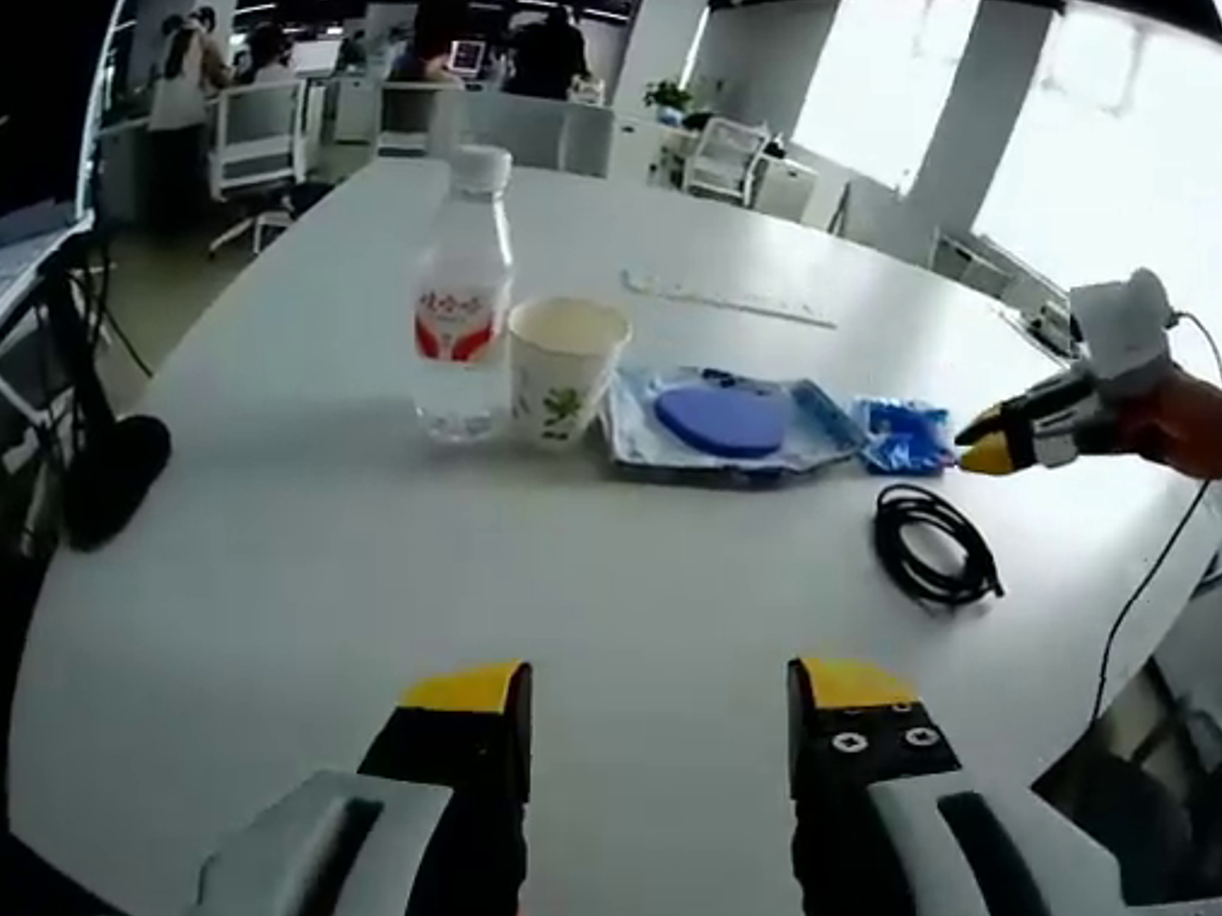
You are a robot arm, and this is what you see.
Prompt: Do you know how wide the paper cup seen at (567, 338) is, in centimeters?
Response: 5.8

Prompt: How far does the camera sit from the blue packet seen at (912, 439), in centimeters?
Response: 44.1

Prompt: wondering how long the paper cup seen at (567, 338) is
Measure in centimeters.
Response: 9.0

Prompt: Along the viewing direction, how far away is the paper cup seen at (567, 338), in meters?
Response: 0.294

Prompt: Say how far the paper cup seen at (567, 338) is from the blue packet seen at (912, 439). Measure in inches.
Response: 13.1

